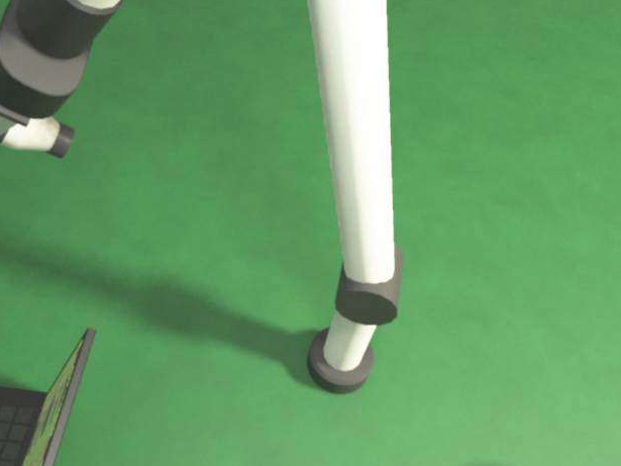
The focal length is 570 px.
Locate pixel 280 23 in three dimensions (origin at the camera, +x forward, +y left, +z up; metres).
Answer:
(1.128, 0.061, 0.411)

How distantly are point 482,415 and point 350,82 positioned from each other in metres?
0.48

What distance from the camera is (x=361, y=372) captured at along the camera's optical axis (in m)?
0.66

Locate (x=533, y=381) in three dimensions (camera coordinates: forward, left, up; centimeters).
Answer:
(71.9, -27.1, -18.1)

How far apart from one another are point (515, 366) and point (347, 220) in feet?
1.29

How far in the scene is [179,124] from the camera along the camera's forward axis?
920 mm

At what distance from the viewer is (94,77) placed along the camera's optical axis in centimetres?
96.7

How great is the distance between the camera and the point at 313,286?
0.76 m

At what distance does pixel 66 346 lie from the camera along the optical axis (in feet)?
2.18

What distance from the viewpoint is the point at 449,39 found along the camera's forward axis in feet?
3.80

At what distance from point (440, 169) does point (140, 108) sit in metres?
0.50

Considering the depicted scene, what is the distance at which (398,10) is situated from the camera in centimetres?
120.4

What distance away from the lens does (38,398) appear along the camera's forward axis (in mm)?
610

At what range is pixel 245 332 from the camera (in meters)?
0.71

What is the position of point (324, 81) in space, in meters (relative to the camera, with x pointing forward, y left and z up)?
(0.365, -0.009, 0.096)
